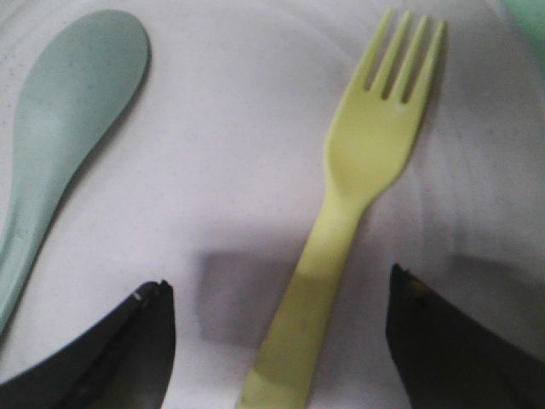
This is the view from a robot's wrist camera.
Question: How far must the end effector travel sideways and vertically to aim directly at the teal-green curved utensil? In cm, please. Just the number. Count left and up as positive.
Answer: (6.5, 5.8)

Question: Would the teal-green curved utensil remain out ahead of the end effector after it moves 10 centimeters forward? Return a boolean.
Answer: false

